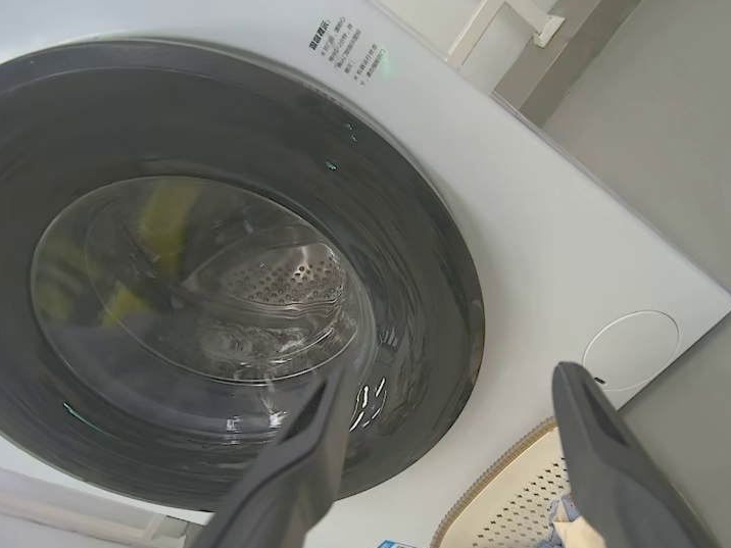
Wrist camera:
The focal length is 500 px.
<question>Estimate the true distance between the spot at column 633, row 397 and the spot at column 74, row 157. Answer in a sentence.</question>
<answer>The 3D distance between the spot at column 633, row 397 and the spot at column 74, row 157 comes to 58.6 cm.</answer>
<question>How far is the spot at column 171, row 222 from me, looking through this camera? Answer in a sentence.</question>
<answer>Seen from the camera, the spot at column 171, row 222 lies at a depth of 45.0 cm.</answer>
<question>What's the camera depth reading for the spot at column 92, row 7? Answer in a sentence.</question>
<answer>The range from the camera to the spot at column 92, row 7 is 34.0 cm.</answer>
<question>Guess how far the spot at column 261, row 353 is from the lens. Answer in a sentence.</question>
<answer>The range from the camera to the spot at column 261, row 353 is 55.0 cm.</answer>
